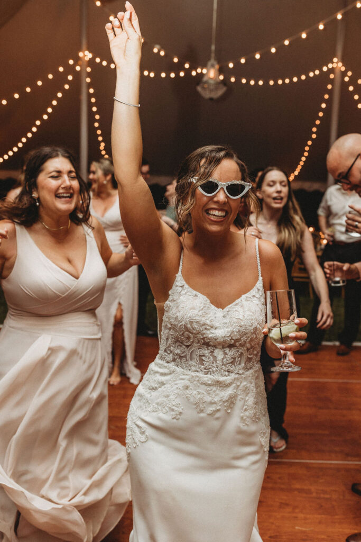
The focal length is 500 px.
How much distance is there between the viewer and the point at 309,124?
726 centimetres

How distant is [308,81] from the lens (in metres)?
6.88

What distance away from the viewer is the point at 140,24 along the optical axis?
614 cm

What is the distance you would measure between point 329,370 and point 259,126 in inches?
171

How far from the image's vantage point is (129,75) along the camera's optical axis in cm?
129

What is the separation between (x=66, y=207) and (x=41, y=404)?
2.82 ft

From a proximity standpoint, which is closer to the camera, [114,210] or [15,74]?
[114,210]

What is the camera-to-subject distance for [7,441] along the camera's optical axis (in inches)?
81.4

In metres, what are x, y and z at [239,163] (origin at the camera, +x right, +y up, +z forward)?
(0.18, 0.33, 1.54)

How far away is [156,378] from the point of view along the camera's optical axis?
60.4 inches

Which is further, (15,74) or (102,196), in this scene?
(15,74)

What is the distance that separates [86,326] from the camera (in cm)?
225

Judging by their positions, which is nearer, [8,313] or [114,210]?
[8,313]

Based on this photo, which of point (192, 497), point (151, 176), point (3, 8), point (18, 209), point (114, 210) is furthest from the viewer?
point (151, 176)

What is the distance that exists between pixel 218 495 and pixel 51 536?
3.29ft

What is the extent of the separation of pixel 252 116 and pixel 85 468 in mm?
6470

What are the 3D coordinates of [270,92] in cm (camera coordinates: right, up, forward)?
(132, 260, 729)

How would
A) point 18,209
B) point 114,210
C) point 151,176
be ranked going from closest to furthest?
point 18,209 < point 114,210 < point 151,176

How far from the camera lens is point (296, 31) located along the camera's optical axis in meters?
6.45

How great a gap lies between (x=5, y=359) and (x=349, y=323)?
4.02m

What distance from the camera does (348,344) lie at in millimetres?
5324

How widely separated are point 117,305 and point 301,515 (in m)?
2.35

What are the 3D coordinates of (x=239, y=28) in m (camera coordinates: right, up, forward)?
(0.78, 3.18, 6.58)
